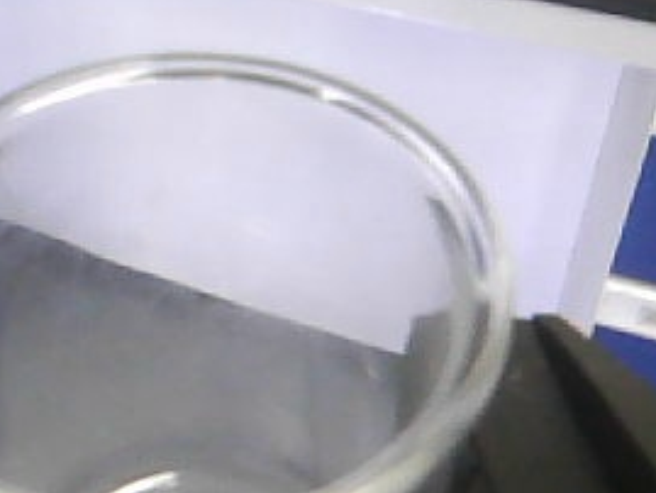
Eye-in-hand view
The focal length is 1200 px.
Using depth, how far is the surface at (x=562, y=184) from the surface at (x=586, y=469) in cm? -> They're about 108.2 cm apart.
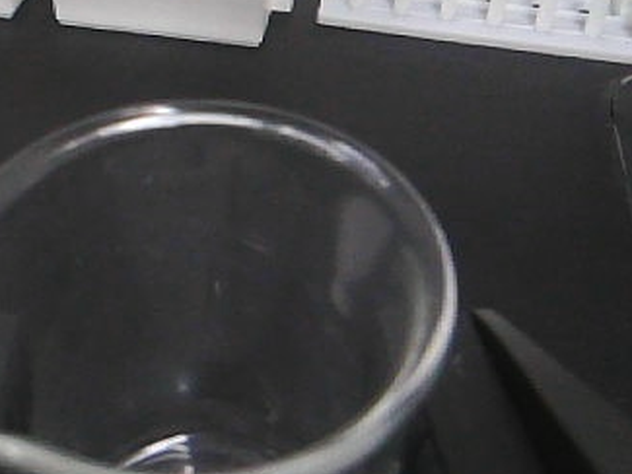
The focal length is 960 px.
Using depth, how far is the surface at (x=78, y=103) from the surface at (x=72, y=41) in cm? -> They're about 6.3 cm apart.
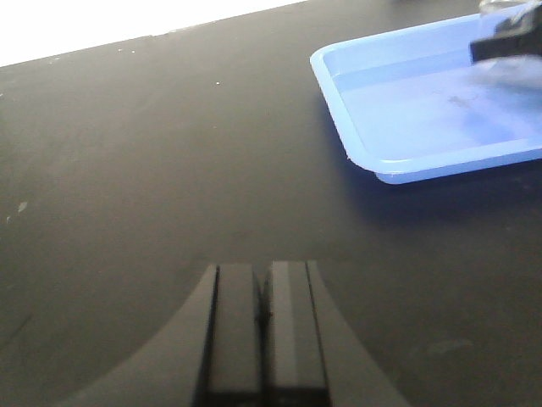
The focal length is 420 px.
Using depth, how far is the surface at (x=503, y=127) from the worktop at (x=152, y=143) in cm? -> They're about 33.4 cm apart.
